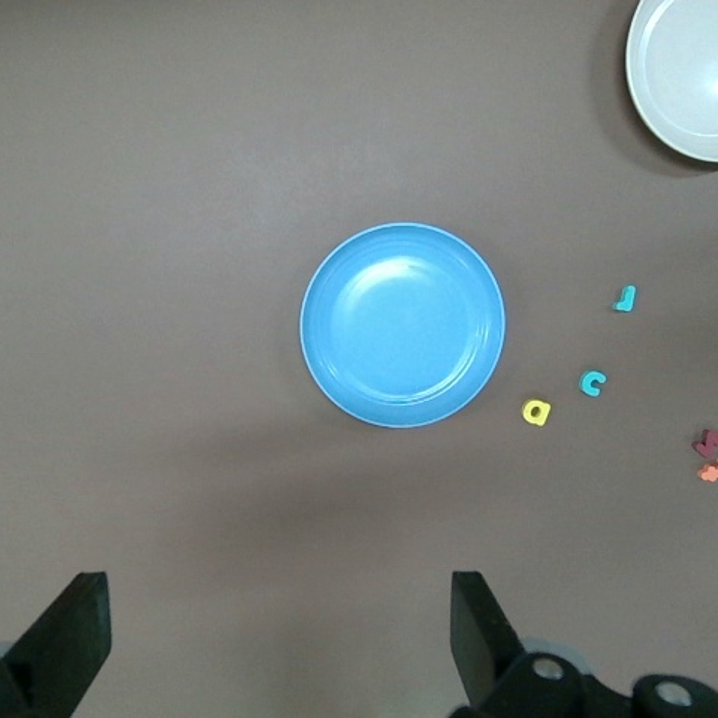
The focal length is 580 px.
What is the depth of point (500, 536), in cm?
61.2
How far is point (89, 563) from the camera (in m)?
0.617
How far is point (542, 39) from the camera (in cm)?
54.0
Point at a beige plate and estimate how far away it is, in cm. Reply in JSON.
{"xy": [712, 74], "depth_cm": 54.1}
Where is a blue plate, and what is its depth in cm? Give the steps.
Position in the image: (404, 325)
Edges: (299, 325), (506, 325)
Apparent size = 506 - 299 = 207 px
Actual size: about 19.8 cm
Depth = focal length * actual size / apparent size = 580 * 19.8 / 207 = 55.5 cm
